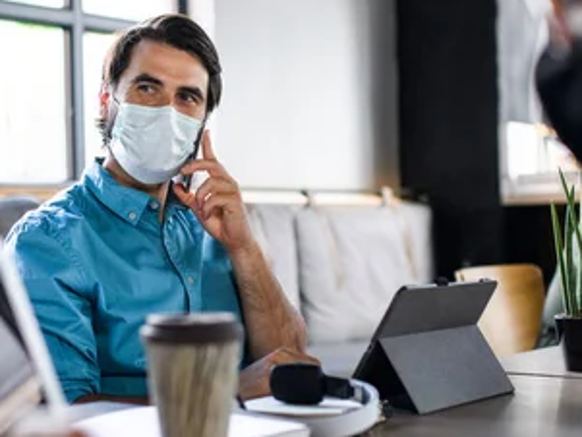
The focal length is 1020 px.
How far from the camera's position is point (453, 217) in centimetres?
562

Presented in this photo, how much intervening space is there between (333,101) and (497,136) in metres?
0.89

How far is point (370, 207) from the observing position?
5173mm

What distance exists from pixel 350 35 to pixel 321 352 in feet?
7.15

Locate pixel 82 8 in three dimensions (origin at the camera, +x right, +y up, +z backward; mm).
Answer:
(-939, 943, -4598)

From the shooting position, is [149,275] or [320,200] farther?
[320,200]

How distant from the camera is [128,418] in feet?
3.57

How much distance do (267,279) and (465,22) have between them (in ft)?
12.6

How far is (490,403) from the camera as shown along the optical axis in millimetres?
1360

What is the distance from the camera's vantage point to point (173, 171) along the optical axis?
202 cm

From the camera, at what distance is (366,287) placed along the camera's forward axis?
190 inches

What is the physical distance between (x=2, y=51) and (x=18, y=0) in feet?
0.74

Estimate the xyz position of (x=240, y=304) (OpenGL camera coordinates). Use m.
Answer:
(-0.10, -0.17, -2.06)

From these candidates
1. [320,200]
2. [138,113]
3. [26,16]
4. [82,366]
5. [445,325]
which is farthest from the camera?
[320,200]

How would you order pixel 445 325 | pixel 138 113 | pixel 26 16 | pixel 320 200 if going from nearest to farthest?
pixel 445 325 → pixel 138 113 → pixel 26 16 → pixel 320 200

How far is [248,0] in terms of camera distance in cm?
509

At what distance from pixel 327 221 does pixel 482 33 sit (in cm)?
148

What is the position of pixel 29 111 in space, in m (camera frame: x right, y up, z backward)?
(-1.13, 0.47, -4.41)

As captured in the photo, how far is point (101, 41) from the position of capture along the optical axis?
4.76 metres

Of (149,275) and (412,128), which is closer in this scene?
(149,275)

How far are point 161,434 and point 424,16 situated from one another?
5.15 meters

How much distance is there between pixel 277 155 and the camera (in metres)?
5.22
